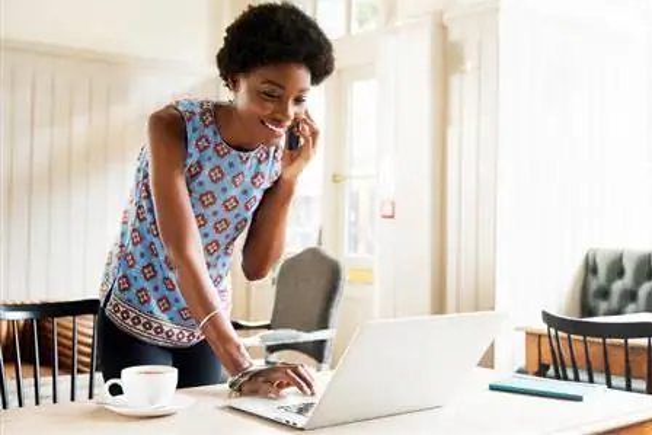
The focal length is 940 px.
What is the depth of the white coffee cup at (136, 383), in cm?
135.5
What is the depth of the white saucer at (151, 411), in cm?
134.1
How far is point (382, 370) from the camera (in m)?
1.340
